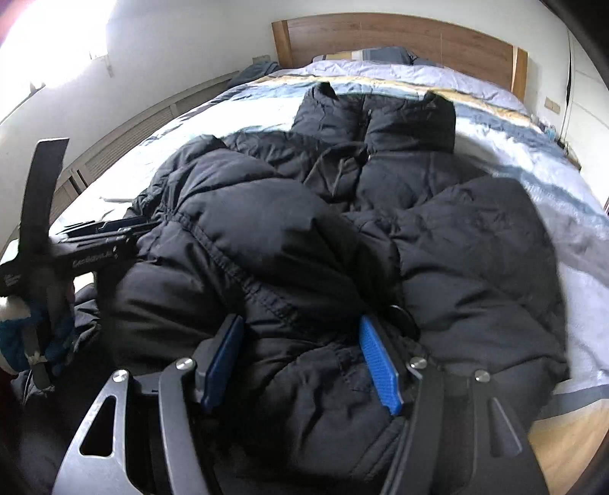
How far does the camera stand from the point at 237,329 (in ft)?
0.349

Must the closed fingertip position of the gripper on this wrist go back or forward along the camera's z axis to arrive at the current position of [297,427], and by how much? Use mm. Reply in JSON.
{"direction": "back", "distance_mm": 49}

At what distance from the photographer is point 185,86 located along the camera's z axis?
3.923 ft

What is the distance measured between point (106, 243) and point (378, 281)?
18.5cm

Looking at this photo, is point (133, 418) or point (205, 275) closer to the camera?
point (133, 418)

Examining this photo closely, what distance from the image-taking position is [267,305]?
0.116 m

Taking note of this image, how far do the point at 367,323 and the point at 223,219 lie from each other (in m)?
0.097

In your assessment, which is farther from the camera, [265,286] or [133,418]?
[265,286]

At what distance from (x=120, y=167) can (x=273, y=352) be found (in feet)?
2.588

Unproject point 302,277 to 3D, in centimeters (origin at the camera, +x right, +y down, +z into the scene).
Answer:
(0.1, 1.0, 11.7)

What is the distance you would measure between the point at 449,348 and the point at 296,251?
0.325 feet

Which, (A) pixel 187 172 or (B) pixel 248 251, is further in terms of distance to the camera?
(A) pixel 187 172

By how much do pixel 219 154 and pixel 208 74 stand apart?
185.0 cm

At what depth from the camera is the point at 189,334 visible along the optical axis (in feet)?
0.370

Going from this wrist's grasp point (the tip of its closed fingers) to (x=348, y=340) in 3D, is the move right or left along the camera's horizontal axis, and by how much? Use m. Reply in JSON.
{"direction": "right", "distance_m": 0.024}

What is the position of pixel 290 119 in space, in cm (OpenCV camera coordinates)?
(-2.8, -34.7, 51.8)

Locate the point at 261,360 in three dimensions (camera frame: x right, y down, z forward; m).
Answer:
(-0.019, 0.049, 0.102)

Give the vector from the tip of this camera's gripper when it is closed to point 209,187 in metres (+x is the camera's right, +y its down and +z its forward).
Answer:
(-0.067, -0.087, 0.025)

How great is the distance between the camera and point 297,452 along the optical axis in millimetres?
73

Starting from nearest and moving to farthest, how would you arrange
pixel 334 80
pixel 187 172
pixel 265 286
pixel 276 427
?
pixel 276 427, pixel 265 286, pixel 187 172, pixel 334 80

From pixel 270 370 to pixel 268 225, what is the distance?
0.237 feet

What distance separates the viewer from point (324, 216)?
125 millimetres

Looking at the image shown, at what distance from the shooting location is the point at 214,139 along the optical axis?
0.251m

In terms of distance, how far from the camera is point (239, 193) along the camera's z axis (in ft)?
0.460

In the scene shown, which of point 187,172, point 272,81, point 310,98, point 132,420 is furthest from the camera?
point 272,81

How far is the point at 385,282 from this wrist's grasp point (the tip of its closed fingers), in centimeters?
5.3

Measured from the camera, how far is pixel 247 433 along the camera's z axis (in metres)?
0.080
